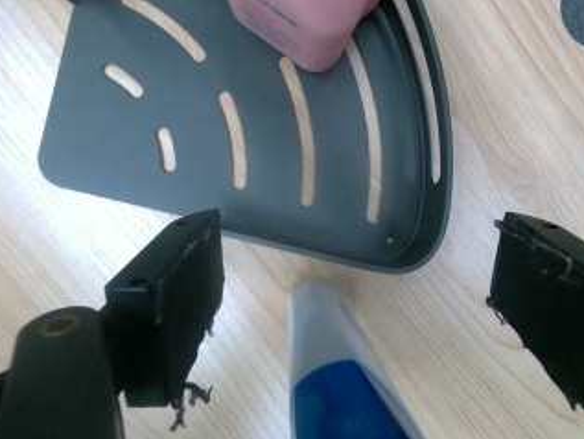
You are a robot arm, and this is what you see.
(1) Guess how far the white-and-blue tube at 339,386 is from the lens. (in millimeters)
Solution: Around 103 mm.
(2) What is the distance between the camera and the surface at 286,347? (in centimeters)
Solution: 24.4 cm or so.
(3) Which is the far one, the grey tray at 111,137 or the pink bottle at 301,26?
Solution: The grey tray is farther.
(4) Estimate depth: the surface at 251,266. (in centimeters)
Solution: Maybe 24.1 cm.
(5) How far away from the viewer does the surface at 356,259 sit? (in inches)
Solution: It's roughly 8.8 in from the lens.
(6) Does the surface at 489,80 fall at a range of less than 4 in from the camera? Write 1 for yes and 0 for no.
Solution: 0
